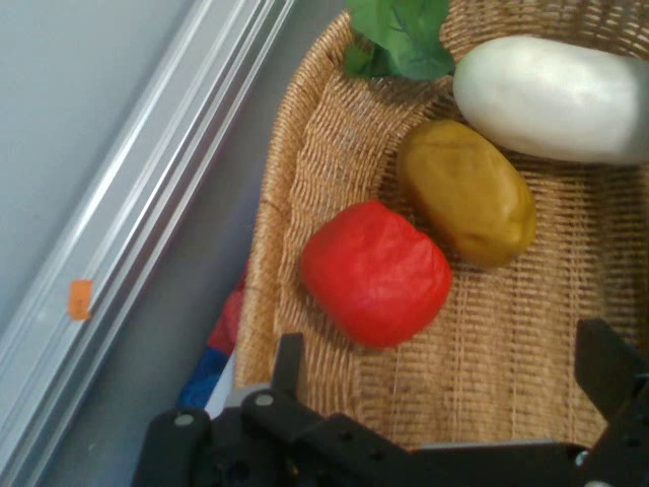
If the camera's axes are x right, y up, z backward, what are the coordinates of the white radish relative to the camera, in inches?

[4.5, 2.9, -12.3]

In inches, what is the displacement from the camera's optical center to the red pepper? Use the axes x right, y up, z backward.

[1.0, -0.6, -11.6]

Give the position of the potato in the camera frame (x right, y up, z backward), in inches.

[2.8, 1.0, -12.1]

